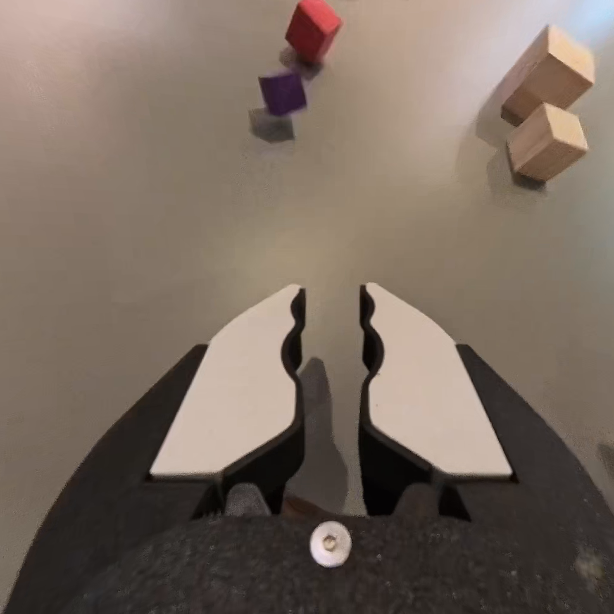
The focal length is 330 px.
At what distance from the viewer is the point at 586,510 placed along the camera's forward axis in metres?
0.052

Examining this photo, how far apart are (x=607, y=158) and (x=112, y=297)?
18.37 inches

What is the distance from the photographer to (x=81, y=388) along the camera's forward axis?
5.85 inches

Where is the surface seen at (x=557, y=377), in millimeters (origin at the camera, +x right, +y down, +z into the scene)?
(174, 49, 214)

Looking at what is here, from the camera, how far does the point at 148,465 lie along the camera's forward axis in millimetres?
66

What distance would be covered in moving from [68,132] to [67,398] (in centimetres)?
13.5

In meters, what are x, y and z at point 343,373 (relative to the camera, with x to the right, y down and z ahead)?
(0.022, 0.036, 0.178)

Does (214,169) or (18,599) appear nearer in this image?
(18,599)

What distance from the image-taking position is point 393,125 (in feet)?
0.834

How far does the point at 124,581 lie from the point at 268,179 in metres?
0.198

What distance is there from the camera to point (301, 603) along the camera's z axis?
0.141 ft

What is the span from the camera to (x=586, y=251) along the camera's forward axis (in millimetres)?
267

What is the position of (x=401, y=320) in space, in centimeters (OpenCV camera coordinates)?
(3.0, 0.4, 10.1)

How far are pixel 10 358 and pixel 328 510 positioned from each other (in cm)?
14.9

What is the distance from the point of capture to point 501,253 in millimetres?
239

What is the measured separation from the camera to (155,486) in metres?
0.063

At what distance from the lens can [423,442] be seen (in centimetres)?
6.5

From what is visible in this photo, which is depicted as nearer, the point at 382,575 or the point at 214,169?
the point at 382,575

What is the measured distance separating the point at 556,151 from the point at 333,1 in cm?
22.5
